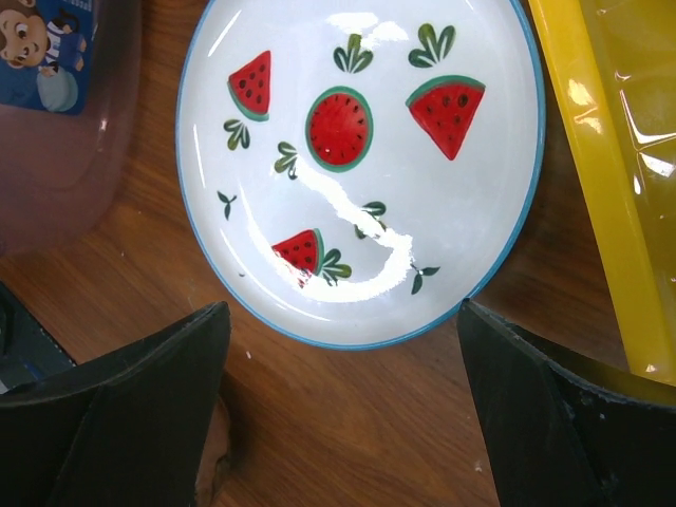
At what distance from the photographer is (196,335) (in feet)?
0.381

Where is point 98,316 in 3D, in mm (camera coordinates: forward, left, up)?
(389, 234, -53)

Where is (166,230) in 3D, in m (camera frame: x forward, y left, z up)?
(0.318, 0.138, 0.022)

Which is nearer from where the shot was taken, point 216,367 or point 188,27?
point 216,367

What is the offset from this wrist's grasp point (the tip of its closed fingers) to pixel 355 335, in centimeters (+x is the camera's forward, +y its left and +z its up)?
(6.3, -0.6, -2.1)

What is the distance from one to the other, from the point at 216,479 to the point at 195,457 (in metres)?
0.181

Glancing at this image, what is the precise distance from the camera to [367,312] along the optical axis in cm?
21.5

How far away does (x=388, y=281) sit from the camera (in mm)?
211

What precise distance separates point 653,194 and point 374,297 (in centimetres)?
12.7

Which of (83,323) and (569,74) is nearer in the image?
(569,74)

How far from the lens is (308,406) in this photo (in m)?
0.277

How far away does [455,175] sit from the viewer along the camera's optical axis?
7.17 inches

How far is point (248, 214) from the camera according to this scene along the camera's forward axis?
0.251 meters

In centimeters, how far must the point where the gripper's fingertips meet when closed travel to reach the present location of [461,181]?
8.0

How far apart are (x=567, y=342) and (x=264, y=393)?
0.200m

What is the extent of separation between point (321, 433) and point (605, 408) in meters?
0.238

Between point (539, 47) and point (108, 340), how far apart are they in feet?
1.341

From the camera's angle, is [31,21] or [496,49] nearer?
[496,49]

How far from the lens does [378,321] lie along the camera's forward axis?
0.209 metres

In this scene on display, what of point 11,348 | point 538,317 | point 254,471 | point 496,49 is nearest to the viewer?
point 496,49

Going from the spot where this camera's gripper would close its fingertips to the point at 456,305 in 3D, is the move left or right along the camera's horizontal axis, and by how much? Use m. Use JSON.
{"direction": "right", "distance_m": 0.049}

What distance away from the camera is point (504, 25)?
15.4cm

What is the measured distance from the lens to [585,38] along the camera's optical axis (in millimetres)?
117

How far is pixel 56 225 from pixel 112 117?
0.150 meters

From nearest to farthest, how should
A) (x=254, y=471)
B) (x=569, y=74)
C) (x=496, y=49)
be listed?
(x=569, y=74), (x=496, y=49), (x=254, y=471)

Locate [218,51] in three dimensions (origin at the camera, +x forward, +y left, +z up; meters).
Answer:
(0.234, 0.073, 0.118)

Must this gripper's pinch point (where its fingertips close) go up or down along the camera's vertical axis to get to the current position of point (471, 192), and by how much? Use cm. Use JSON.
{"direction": "up", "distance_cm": 4.7}
